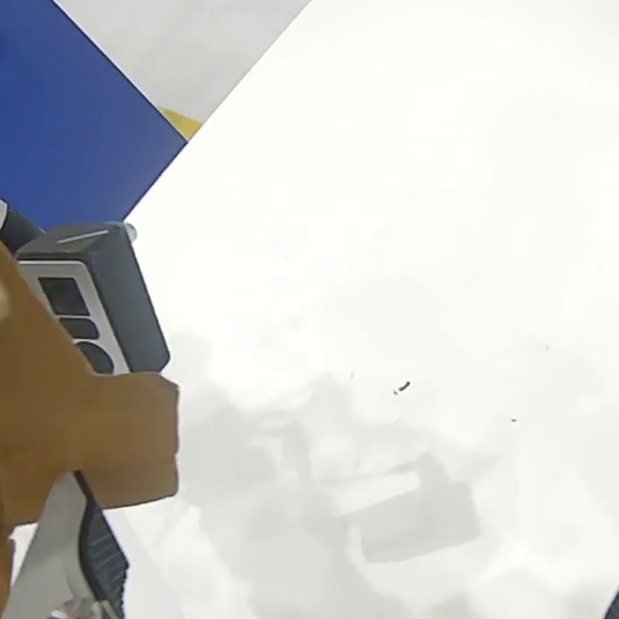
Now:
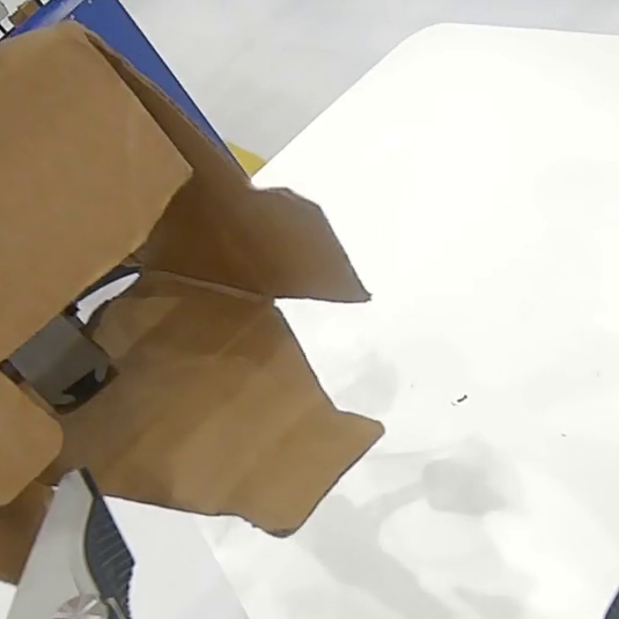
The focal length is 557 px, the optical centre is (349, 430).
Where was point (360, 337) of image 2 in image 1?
[299, 317]
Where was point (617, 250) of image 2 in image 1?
[564, 192]
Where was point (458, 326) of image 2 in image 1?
[400, 295]
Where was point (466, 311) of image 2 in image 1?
[408, 278]
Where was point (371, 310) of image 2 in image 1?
[309, 286]
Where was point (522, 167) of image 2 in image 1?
[458, 108]
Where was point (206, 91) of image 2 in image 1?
[149, 61]
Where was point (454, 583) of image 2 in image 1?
[411, 583]
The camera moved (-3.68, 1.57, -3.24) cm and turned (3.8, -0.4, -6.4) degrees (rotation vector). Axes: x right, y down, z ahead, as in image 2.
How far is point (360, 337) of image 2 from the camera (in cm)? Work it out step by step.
Same point in image 1: (299, 317)
Lens distortion: small
Corrected for the turn = (299, 317) rotated by (-3.8, 0.4, 6.4) degrees = (314, 350)
Shift in x = 314 - 360 = -46 px
Pixels from centre = 314 - 349 = -35 px
Depth = (focal length × move right - pixels from centre × move ahead) / shift = (557 × (-3.68) - (-35) × (-3.24)) / (-46) = (-2049.76 - 113.4) / (-46) = -2163.16 / (-46) = 47.0 cm
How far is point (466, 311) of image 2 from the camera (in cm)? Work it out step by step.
Same point in image 1: (408, 278)
Lens distortion: small
Corrected for the turn = (408, 278) rotated by (-3.8, 0.4, 6.4) degrees = (425, 324)
Shift in x = 425 - 466 = -41 px
Pixels from centre = 425 - 349 = 76 px
Depth = (focal length × move right - pixels from centre × move ahead) / shift = (557 × (-3.68) - 76 × (-3.24)) / (-41) = (-2049.76 - (-246.24)) / (-41) = -1803.52 / (-41) = 44.0 cm
